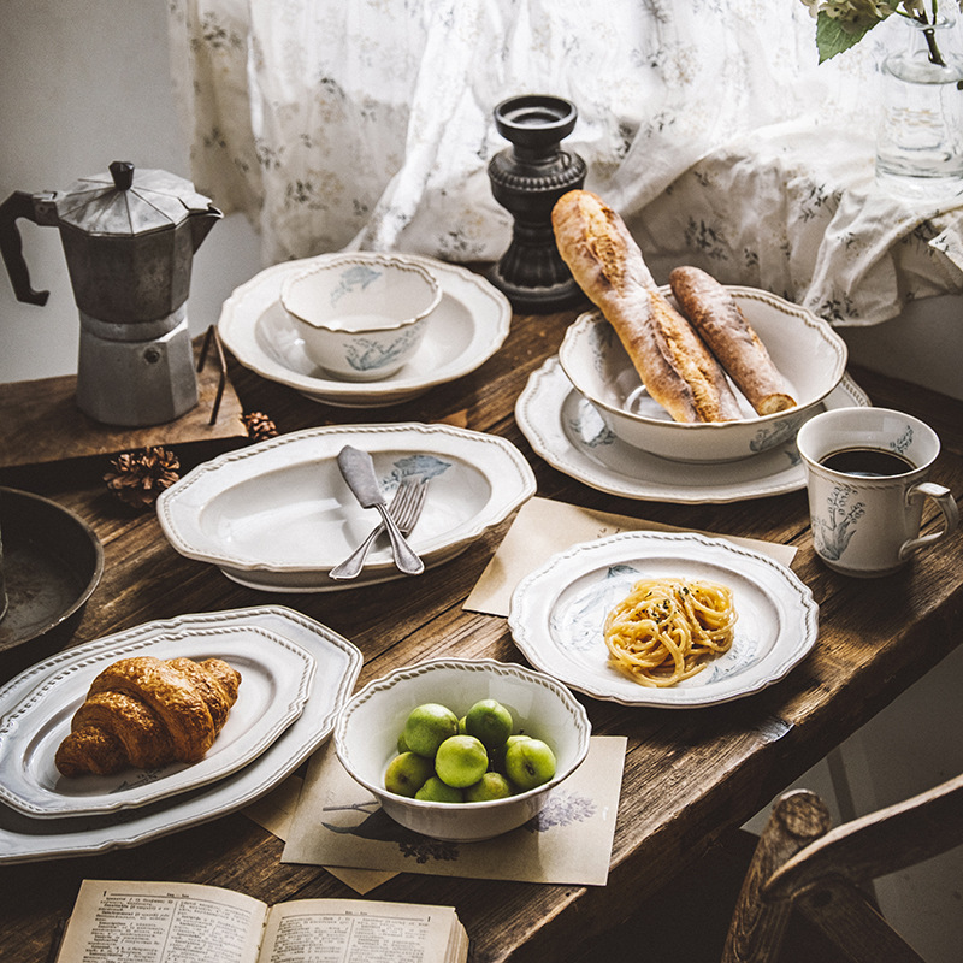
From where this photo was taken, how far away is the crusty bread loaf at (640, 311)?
55 inches.
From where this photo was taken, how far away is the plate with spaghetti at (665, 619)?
46 inches.
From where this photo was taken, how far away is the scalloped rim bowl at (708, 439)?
52 inches.
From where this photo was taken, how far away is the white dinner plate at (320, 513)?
53 inches.
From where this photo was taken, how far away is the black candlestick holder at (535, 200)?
60 inches.
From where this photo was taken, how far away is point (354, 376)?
58 inches.
